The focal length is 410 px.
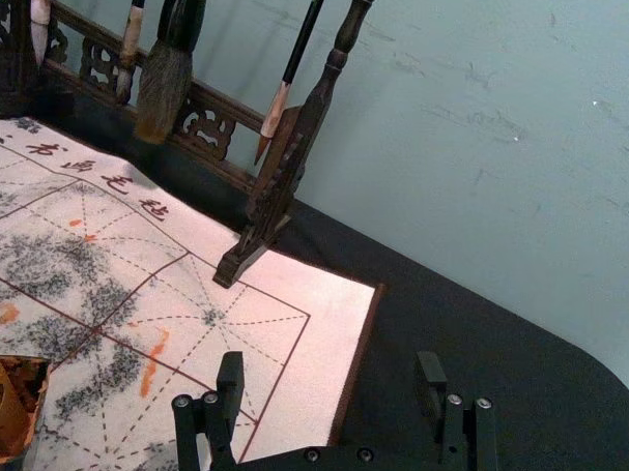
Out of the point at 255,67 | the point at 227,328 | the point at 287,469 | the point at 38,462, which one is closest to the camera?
the point at 287,469

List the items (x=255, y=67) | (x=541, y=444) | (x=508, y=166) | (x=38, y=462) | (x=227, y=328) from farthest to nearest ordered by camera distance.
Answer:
(x=255, y=67) → (x=508, y=166) → (x=541, y=444) → (x=227, y=328) → (x=38, y=462)

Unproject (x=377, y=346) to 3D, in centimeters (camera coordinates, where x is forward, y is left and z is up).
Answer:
(29.7, -4.6, -8.1)

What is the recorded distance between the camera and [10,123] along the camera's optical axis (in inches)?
13.41

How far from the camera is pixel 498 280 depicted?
0.413 m

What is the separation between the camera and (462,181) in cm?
38.4

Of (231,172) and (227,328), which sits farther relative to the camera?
(231,172)

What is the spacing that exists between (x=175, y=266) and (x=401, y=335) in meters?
0.177

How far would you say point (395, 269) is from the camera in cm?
39.3

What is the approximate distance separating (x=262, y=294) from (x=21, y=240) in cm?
15.5

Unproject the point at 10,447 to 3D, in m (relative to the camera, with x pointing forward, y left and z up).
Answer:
(0.138, 0.104, -0.073)

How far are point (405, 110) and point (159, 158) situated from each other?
0.769 feet

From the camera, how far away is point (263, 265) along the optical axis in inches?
12.57

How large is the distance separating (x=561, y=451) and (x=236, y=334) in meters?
0.243

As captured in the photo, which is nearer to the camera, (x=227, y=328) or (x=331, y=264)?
(x=227, y=328)

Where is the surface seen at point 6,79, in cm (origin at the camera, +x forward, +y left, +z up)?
(32.6, 25.0, 12.7)

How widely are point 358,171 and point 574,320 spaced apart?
0.264 meters

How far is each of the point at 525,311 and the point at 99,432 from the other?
39.3 centimetres

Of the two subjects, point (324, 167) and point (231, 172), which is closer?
point (231, 172)

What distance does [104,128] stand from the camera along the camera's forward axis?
390 mm

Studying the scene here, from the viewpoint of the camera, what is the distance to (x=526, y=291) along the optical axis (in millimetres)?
410

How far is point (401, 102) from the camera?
37.2 centimetres

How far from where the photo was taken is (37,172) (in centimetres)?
30.2
